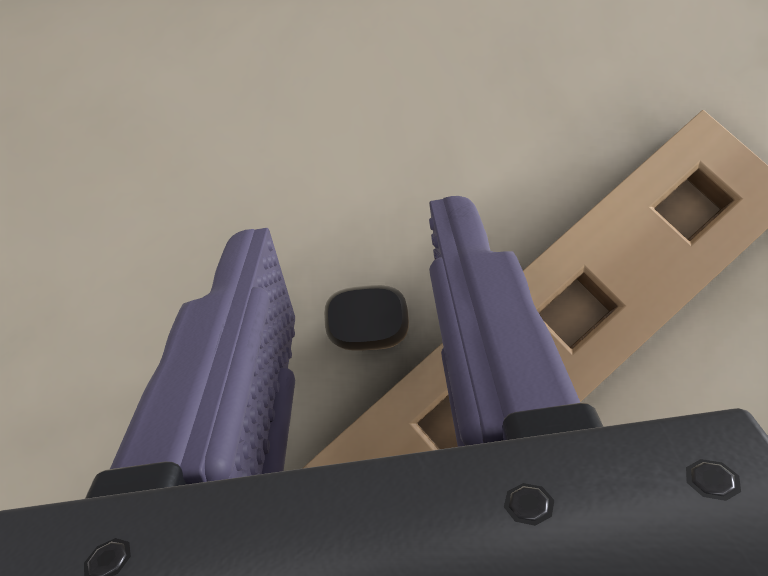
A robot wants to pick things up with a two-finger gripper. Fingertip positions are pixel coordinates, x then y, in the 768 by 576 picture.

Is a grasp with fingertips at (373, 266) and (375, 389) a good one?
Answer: Yes

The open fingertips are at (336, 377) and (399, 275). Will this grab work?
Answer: Yes

